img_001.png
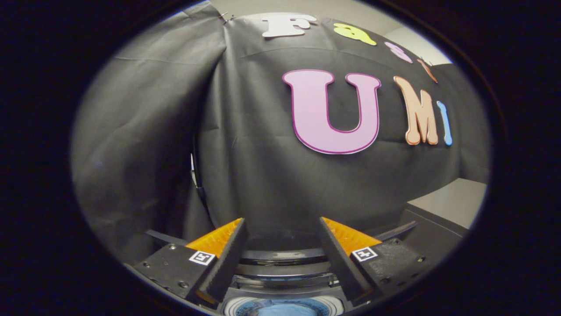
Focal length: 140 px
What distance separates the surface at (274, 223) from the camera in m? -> 0.356 meters
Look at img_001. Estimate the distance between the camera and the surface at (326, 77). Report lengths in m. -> 0.309 meters
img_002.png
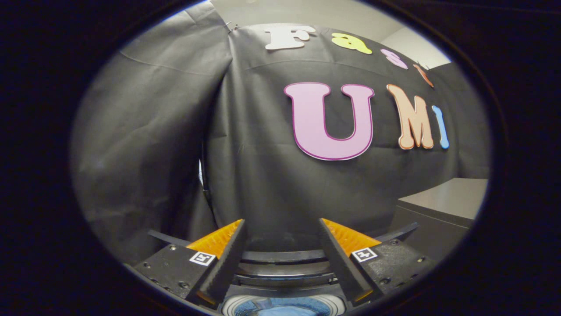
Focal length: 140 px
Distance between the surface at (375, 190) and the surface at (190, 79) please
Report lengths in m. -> 0.616 meters
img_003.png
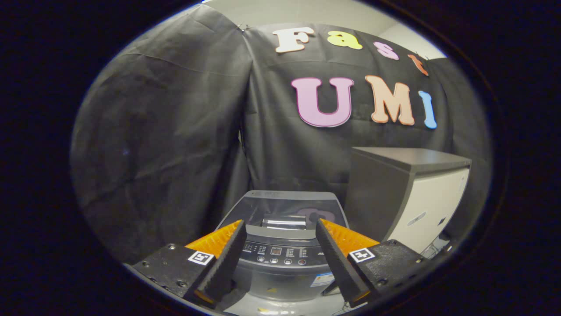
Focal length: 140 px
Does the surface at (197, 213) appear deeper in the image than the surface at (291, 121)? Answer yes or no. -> no
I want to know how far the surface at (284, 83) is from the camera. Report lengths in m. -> 0.569 meters
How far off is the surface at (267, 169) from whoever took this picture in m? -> 0.645 meters
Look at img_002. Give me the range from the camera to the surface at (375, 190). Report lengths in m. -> 0.343 meters
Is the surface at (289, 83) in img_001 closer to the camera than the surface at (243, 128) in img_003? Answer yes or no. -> yes
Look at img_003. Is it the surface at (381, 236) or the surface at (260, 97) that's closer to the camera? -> the surface at (381, 236)
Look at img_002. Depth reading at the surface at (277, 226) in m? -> 0.350 meters
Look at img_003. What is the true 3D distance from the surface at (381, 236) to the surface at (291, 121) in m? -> 0.563 meters
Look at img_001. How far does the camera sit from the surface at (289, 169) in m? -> 0.347 meters
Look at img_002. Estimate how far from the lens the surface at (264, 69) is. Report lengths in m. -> 0.361 meters
